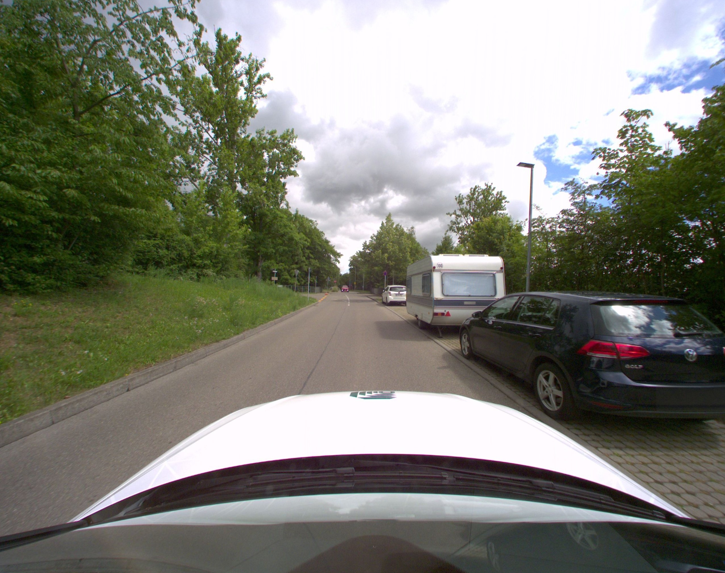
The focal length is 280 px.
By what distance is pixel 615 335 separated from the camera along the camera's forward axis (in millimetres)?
2644

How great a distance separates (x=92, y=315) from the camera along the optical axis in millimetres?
6031

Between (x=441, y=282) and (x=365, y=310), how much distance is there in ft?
35.0

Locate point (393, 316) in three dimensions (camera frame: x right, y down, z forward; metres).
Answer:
(1.61, 1.53, 14.38)

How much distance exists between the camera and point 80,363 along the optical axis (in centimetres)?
438

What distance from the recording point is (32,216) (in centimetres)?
531

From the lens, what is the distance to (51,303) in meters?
5.83

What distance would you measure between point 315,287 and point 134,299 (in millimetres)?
38262

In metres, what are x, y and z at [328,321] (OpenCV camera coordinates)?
(-1.52, 1.56, 12.43)

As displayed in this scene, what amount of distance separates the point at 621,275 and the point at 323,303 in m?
20.8

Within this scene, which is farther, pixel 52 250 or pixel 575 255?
pixel 575 255

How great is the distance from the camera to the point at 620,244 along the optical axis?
7604 millimetres

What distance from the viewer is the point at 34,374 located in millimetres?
3744

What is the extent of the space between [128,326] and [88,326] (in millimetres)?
681

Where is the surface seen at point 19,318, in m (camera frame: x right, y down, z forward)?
(-5.91, 0.54, 4.89)

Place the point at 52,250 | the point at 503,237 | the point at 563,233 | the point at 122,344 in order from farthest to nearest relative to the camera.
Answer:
the point at 503,237
the point at 563,233
the point at 52,250
the point at 122,344

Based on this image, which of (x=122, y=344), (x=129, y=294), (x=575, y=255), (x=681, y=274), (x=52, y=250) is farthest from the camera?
(x=575, y=255)

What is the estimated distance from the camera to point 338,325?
11.3 meters

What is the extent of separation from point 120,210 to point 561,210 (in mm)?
11898

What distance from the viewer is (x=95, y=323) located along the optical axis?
574 centimetres

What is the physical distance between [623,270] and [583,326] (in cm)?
716

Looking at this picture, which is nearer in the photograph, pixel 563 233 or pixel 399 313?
pixel 563 233

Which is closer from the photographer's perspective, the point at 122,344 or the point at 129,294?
the point at 122,344
